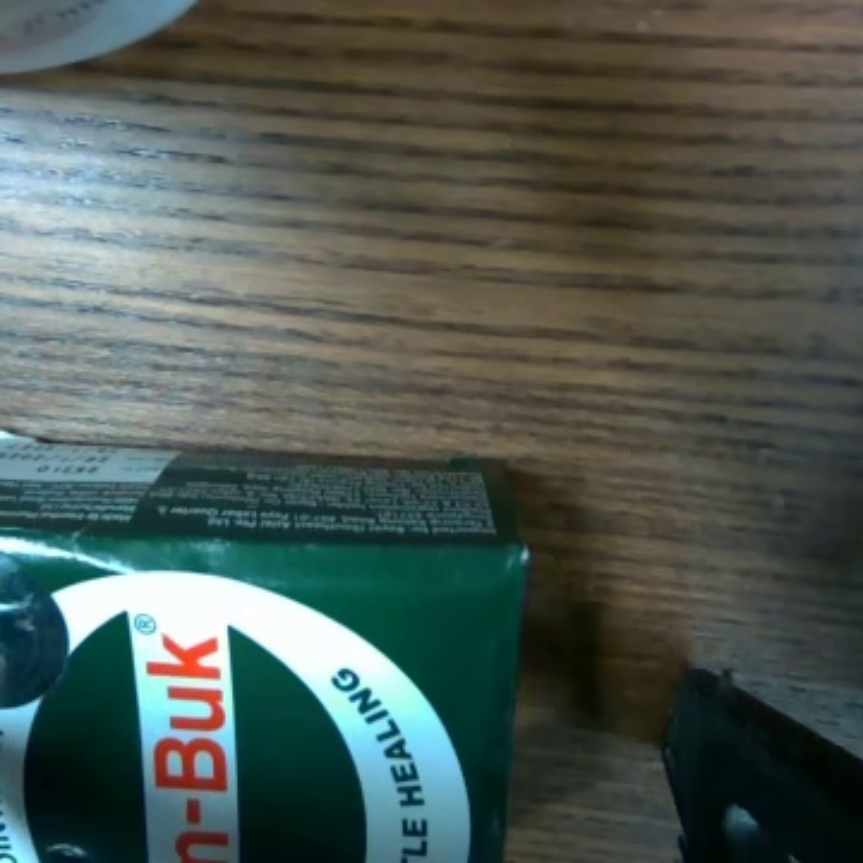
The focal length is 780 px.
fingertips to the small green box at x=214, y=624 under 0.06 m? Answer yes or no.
Yes.
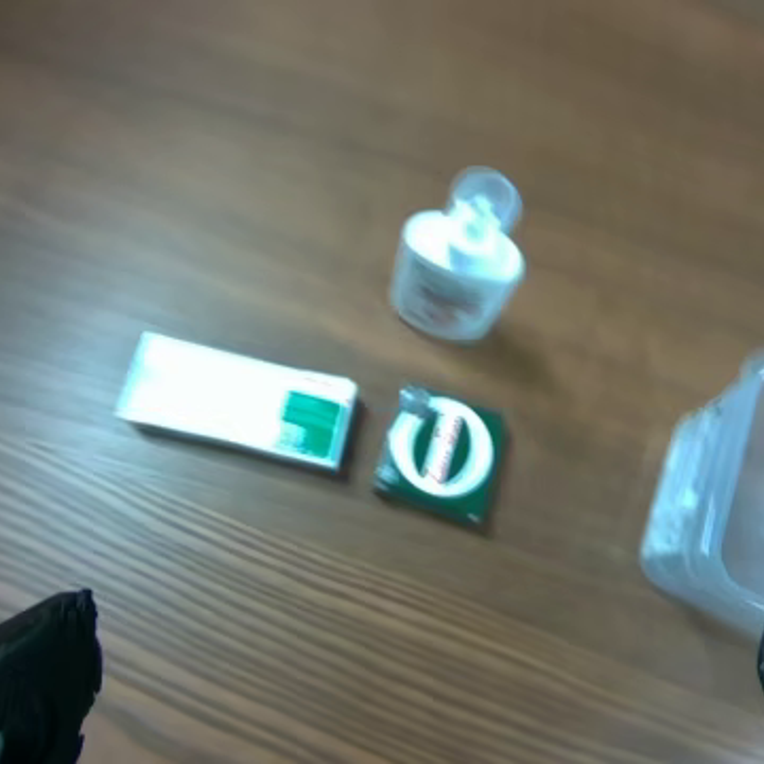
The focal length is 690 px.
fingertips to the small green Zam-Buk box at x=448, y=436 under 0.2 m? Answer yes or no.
No.
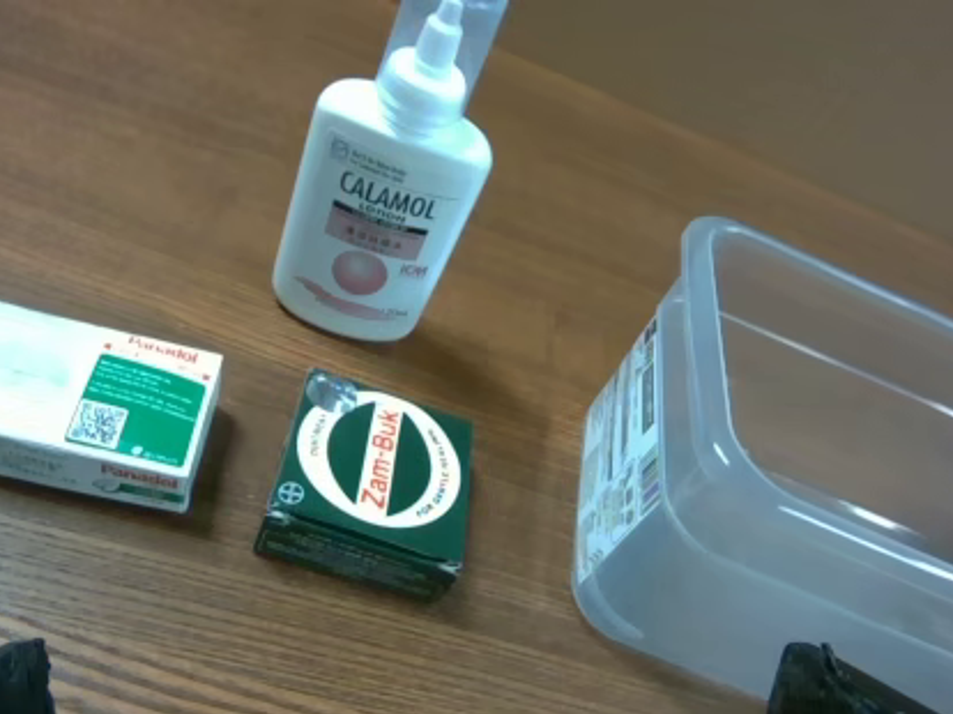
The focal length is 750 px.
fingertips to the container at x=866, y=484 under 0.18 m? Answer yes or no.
No.
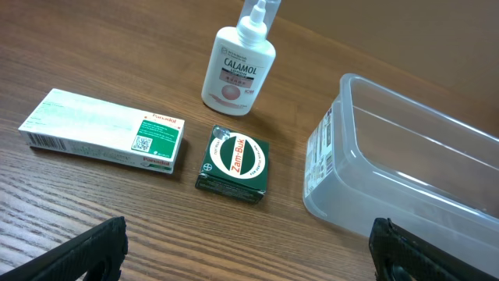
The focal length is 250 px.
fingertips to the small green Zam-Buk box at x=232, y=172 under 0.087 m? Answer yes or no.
No.
